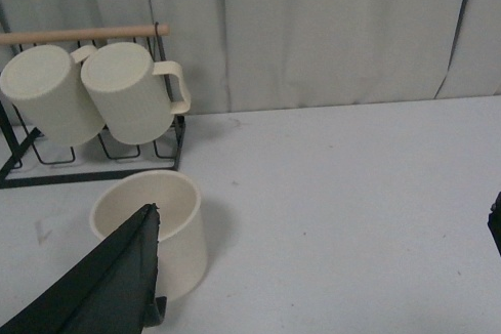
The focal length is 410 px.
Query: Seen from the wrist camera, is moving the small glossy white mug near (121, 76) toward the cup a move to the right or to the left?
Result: Left
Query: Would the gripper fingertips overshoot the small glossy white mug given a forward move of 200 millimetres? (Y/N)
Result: N
